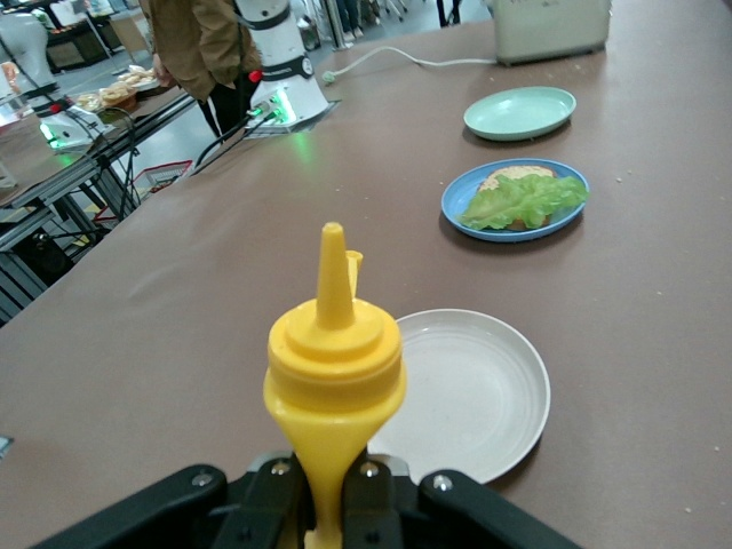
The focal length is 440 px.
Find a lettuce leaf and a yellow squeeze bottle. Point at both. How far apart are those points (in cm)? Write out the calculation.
Lettuce leaf: pixel (527, 199), depth ~ 58.4 cm
Yellow squeeze bottle: pixel (336, 378), depth ~ 11.2 cm
Difference across the image ~ 25.3 cm
Depth difference = 58.4 - 11.2 = 47.2 cm
Distance = sqrt(difference across the image**2 + depth difference**2) = sqrt(25.3**2 + 47.2**2) = 53.6 cm
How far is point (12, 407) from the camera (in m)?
0.577
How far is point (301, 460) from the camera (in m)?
0.122
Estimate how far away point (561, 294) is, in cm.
49.7
